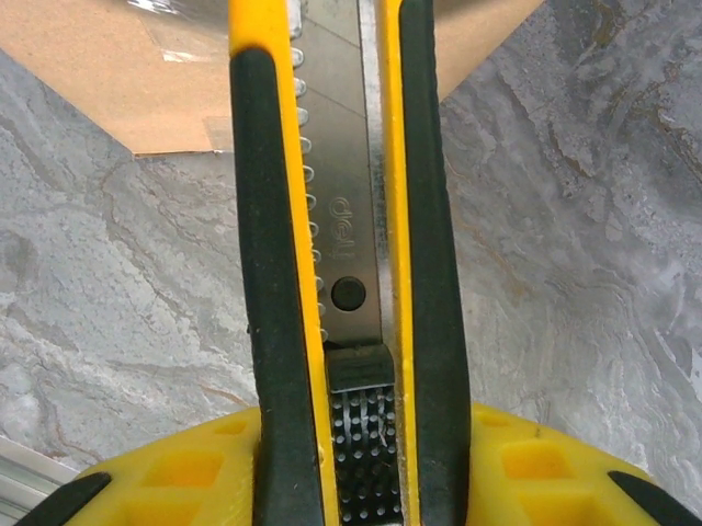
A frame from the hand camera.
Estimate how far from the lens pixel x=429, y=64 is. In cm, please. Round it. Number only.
7
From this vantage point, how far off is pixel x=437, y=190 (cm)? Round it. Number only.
7
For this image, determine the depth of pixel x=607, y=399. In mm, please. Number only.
248
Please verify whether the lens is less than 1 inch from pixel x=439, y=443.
no
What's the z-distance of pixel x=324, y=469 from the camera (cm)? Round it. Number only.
7
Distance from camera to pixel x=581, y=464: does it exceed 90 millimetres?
no
